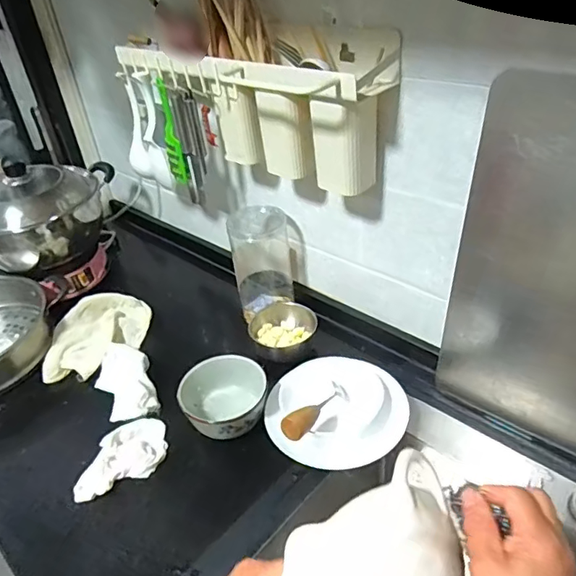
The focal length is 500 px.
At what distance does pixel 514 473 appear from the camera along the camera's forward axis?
0.633m

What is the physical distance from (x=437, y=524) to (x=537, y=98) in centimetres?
41.4

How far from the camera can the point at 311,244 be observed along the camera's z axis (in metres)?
0.856

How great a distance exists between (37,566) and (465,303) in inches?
23.97

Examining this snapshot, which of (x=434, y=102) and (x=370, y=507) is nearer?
(x=370, y=507)

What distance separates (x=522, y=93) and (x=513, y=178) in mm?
86

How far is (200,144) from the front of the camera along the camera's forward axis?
31.03 inches

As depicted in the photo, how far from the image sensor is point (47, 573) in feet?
1.890

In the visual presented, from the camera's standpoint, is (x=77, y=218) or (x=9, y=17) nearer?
(x=77, y=218)

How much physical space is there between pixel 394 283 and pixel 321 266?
0.472 feet

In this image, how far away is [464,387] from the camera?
697 millimetres

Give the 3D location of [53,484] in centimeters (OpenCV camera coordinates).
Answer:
(-30.8, 25.9, 65.9)

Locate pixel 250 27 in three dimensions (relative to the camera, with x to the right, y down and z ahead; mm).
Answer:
(-49, -346, 666)

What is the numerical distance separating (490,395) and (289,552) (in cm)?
45.6

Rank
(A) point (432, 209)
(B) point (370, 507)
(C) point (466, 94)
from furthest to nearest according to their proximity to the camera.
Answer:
(A) point (432, 209) → (C) point (466, 94) → (B) point (370, 507)

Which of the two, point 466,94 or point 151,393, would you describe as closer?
point 466,94

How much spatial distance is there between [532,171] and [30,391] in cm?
80.6

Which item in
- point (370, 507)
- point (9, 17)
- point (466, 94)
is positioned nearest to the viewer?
point (370, 507)

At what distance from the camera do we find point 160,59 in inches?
29.55

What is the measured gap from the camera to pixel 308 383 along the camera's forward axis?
0.720 m

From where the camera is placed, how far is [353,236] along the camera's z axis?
77.7 centimetres

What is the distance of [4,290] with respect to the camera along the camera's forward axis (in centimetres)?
94.4

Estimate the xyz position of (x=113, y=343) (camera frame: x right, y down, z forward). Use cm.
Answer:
(-28.7, 9.1, 82.3)
